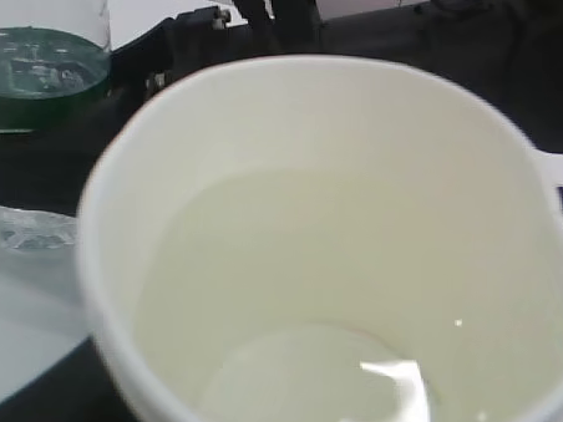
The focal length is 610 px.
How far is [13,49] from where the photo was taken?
21.6cm

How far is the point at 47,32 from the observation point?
21.6cm

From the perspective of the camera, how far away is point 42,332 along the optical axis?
24.0 centimetres

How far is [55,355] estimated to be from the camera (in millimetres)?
233

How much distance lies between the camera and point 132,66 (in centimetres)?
25.9

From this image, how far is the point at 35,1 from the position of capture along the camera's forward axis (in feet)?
0.688

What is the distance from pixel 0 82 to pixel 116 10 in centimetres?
26.8

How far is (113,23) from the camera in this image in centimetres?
44.9

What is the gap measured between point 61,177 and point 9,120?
2.7cm

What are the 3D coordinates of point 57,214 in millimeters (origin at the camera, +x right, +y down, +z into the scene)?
(-92, 1, 257)

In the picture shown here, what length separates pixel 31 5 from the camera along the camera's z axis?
0.689ft

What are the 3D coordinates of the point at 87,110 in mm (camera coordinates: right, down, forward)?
(-73, -38, 232)

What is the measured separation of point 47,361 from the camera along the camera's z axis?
231 mm

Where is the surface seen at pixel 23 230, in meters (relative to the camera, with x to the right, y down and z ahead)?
(-0.107, 0.008, 0.261)
